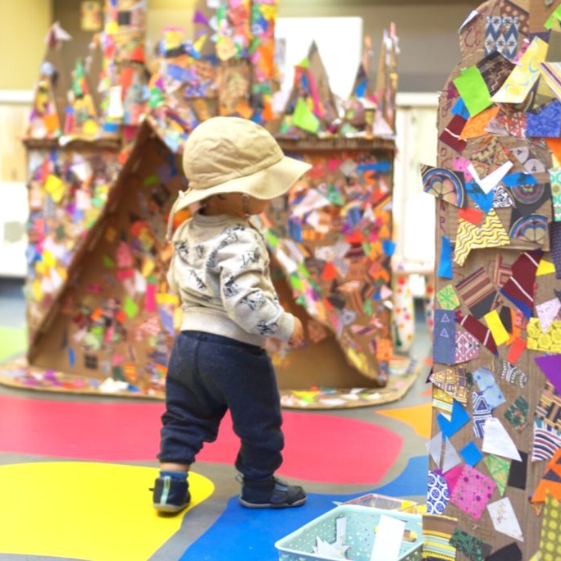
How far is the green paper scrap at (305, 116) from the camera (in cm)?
367.4
